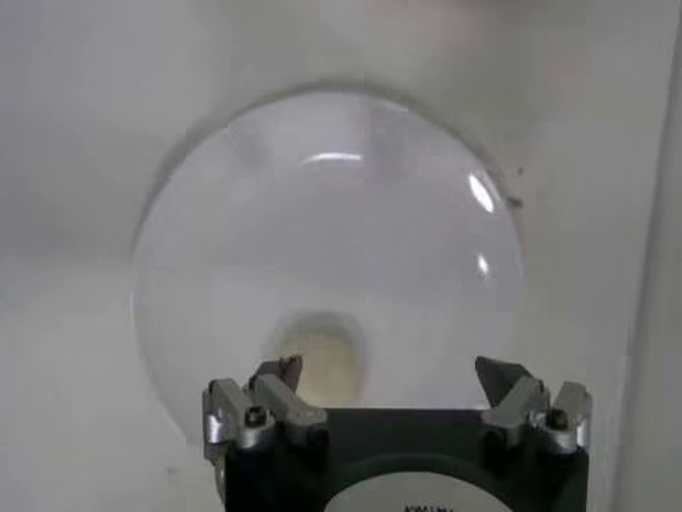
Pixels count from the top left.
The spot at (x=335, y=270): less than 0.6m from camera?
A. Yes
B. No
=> A. Yes
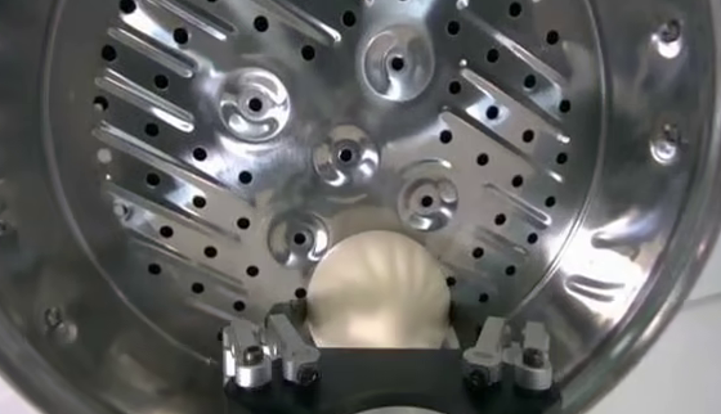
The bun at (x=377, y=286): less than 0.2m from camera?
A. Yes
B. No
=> B. No
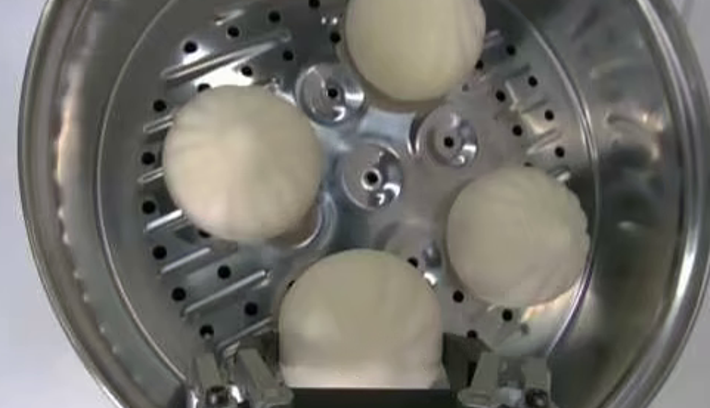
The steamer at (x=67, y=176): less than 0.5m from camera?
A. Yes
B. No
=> A. Yes
